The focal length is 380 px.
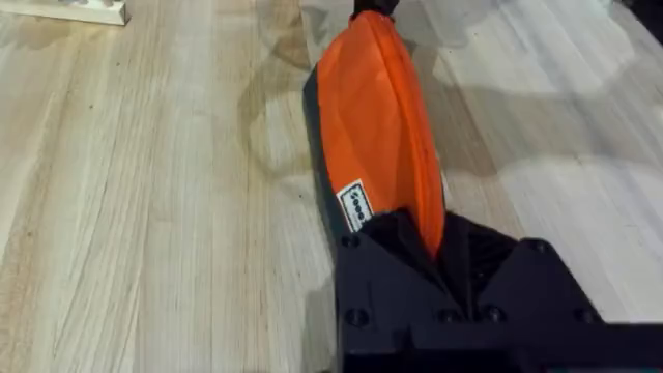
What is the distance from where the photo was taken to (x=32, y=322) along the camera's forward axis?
0.761 ft

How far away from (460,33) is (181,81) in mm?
286

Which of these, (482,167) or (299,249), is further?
(482,167)

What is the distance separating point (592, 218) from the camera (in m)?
0.291

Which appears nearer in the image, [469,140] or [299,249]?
[299,249]

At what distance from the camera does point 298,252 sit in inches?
10.43

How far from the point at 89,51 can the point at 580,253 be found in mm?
454

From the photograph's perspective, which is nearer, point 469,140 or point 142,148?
point 142,148

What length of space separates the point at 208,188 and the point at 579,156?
30.8 centimetres

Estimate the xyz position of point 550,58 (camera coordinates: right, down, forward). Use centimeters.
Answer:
(22.7, -13.5, 38.6)

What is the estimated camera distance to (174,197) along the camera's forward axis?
11.10 inches

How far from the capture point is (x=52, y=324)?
0.762 ft

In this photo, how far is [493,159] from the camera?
316mm

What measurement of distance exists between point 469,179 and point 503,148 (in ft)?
0.159

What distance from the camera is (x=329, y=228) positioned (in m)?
0.273

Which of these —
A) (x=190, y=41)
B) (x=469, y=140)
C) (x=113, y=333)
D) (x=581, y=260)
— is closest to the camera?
(x=113, y=333)

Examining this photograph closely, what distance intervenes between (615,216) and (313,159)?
0.240 meters

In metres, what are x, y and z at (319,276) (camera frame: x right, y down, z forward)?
(-0.006, 0.058, 0.257)

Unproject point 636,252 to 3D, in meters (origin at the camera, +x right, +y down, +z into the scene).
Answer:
(0.227, 0.046, 0.278)

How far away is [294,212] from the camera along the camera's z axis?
28.0 cm

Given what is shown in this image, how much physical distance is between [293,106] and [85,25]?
0.233 metres

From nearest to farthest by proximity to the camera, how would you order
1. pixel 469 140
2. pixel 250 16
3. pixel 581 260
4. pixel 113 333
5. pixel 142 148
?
pixel 113 333
pixel 581 260
pixel 142 148
pixel 469 140
pixel 250 16

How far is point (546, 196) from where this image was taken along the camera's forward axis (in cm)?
29.9
